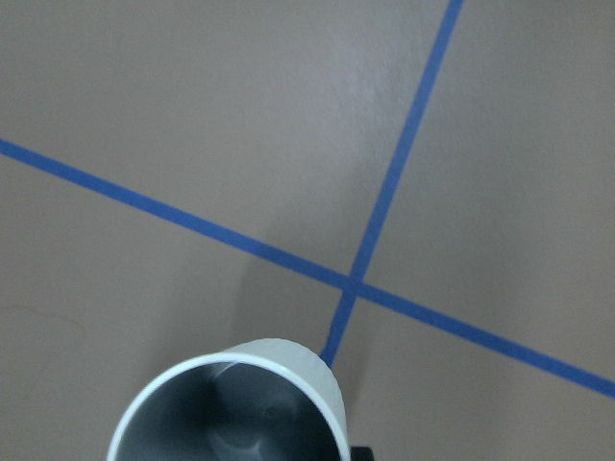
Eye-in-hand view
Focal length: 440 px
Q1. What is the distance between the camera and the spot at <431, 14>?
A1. It's roughly 33.2 centimeters from the lens.

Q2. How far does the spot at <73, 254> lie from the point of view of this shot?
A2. The spot at <73, 254> sits about 29.7 centimeters away.

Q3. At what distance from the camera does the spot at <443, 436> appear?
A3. Around 28.0 centimeters.

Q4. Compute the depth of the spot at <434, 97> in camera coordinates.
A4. Somewhere near 32.0 centimeters.

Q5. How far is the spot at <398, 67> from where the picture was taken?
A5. It's about 32.4 centimeters away.

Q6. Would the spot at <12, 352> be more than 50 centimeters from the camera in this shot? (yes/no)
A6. no

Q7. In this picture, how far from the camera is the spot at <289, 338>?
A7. Roughly 29.0 centimeters.

